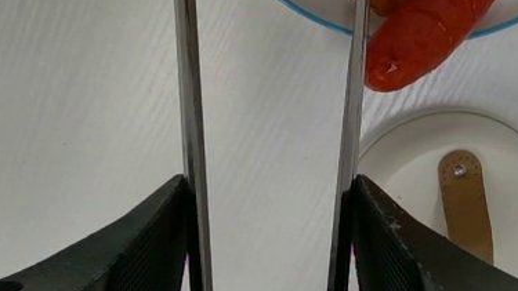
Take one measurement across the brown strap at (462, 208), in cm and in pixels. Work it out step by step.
Actual size ≈ 1.9 cm
Edge pixels: (444, 211), (487, 205)
Apparent size = sqrt((487 - 444)^2 + (211 - 205)^2) = 43 px
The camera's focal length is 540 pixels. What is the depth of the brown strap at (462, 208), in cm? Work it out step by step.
Depth = focal length * actual size / apparent size = 540 * 1.9 / 43 = 23.9 cm
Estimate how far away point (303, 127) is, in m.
0.269
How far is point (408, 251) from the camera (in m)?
0.094
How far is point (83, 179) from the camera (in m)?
0.280
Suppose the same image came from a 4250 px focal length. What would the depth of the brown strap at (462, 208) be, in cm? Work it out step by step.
Depth = focal length * actual size / apparent size = 4250 * 1.9 / 43 = 187.8 cm
